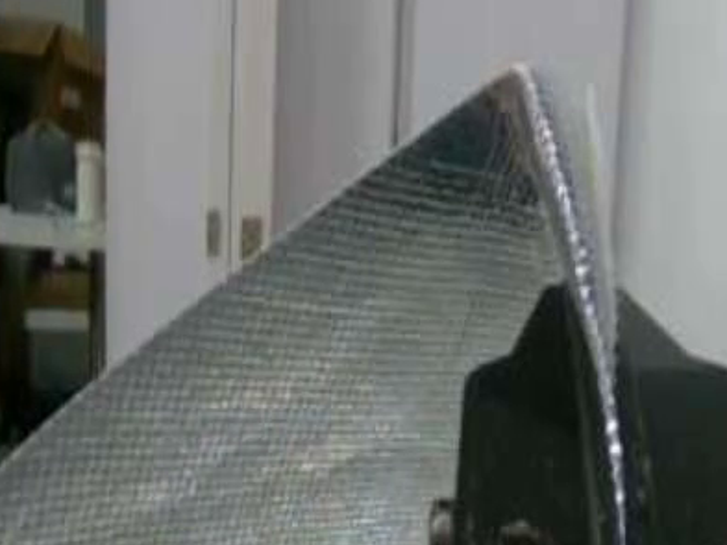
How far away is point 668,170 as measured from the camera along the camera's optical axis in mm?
1414

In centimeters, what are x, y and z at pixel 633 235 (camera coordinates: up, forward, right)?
(4.9, 152.3, 47.3)

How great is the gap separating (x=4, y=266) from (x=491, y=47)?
2.361 m

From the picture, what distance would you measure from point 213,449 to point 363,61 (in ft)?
3.872

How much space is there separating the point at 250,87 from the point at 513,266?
3.354ft

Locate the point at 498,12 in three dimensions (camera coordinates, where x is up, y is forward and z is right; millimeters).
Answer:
(304, 1397, 214)

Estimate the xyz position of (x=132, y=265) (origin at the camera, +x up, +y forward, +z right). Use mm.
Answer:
(7, 1295, -305)

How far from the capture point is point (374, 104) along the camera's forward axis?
1351 millimetres

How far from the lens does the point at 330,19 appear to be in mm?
1318

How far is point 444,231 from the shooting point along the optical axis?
0.571 feet

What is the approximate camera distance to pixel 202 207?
3.860 feet

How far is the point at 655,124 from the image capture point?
1444mm

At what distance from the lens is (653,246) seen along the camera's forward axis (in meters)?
1.457

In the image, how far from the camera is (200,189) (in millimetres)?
1180

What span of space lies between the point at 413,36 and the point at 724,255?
52.7 centimetres

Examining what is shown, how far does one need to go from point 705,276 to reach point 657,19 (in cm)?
33.9

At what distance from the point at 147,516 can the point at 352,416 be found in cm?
4.4

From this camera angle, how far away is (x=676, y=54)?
4.577 ft
